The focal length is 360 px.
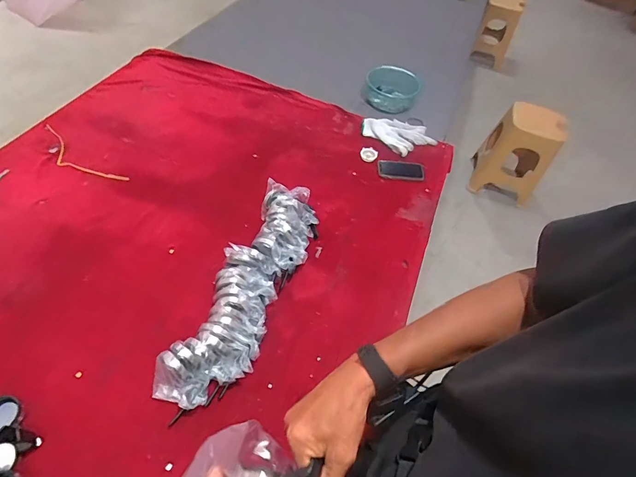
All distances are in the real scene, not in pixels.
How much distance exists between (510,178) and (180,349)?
217.2cm

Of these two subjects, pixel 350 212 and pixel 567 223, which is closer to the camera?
pixel 567 223

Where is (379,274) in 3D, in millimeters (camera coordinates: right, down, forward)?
(161, 95, 961)

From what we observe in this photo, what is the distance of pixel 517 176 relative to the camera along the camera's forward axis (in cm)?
222.6

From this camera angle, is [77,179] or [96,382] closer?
[96,382]

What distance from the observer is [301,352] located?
815 mm

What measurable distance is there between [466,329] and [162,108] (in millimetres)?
1380

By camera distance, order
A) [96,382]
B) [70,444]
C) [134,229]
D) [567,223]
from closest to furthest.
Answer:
1. [567,223]
2. [70,444]
3. [96,382]
4. [134,229]

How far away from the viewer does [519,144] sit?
2083 mm

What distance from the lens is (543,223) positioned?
6.946 feet

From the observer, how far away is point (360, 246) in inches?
39.85

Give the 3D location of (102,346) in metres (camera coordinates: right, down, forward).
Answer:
(-0.471, 0.237, 0.795)

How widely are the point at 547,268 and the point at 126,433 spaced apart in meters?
0.755

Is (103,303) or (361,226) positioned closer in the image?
(103,303)

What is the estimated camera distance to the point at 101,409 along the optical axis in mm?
705

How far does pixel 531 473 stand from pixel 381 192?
0.921m

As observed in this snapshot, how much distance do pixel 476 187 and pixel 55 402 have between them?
2232 mm

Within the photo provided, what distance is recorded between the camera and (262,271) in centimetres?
87.9

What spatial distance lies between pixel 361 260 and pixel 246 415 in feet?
1.530

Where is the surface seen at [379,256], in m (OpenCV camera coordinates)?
(0.170, 0.050, 0.996)

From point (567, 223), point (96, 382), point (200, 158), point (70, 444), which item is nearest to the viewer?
point (567, 223)

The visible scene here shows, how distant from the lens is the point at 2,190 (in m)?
1.040

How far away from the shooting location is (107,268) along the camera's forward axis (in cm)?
94.6
